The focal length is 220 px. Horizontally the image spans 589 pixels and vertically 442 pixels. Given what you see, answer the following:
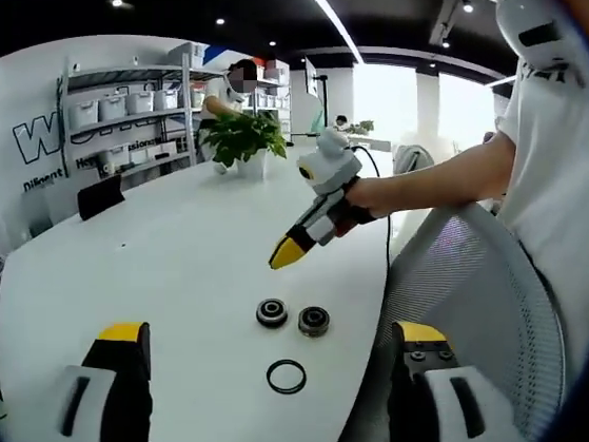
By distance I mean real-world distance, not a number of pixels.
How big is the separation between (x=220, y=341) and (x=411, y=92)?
6.254m

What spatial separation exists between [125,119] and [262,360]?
233.0cm

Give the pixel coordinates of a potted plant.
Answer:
(246,137)

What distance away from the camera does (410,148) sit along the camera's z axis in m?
0.876

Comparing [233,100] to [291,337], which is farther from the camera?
[233,100]

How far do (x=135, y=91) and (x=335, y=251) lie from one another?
303.9 centimetres

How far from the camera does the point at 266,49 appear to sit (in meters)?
3.846

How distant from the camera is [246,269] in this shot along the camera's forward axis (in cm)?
39.5

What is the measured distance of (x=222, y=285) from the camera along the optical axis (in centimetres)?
35.4

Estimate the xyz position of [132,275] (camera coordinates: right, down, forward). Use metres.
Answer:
(-0.326, 0.111, 0.353)

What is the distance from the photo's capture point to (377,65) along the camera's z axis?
14.688 feet

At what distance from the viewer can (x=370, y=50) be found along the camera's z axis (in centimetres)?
381.3

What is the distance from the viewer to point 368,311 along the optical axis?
0.992 feet

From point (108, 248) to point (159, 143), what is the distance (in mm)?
2663

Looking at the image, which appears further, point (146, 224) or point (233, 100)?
point (233, 100)

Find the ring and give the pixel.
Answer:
(285, 375)

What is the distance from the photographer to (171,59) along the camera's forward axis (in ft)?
6.793

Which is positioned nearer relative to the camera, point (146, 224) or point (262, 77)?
point (146, 224)

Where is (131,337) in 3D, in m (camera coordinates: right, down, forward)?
(-0.074, 0.054, 0.072)
